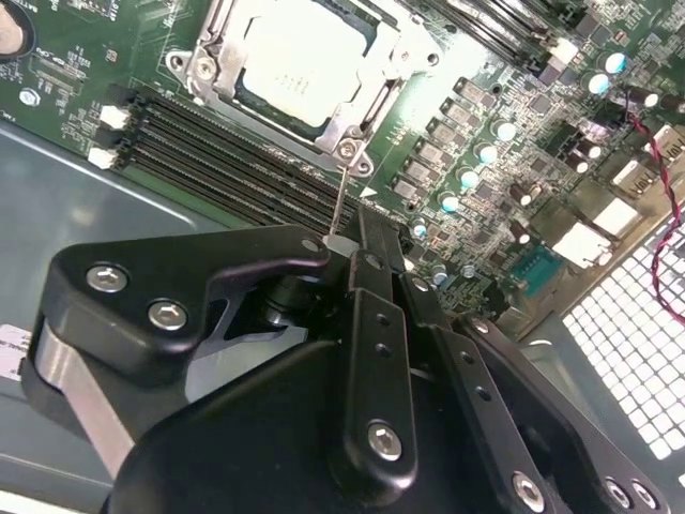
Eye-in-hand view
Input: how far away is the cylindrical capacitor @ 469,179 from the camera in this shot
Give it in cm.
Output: The photo places the cylindrical capacitor @ 469,179 at a depth of 20.3 cm.
